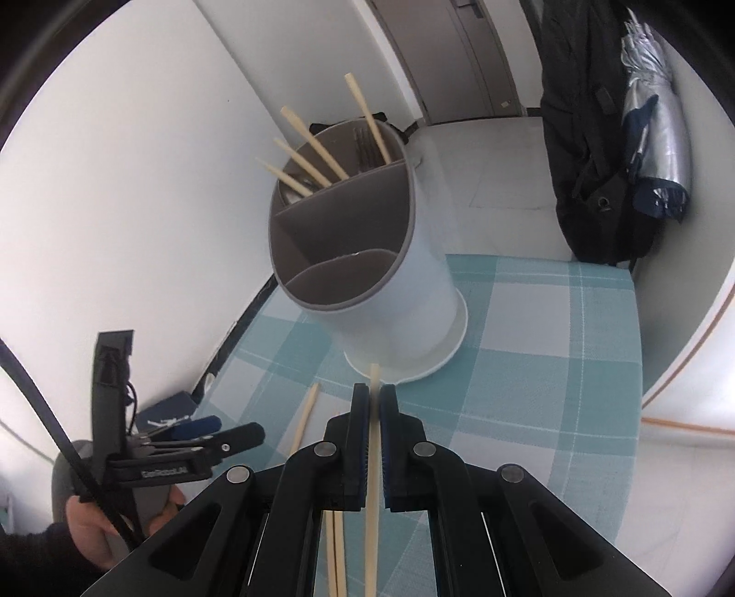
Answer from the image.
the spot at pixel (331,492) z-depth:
6.3 centimeters
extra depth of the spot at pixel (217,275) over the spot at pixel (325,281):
80.5 centimeters
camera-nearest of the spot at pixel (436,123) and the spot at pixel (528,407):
the spot at pixel (528,407)
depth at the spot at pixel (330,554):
14.8 centimeters
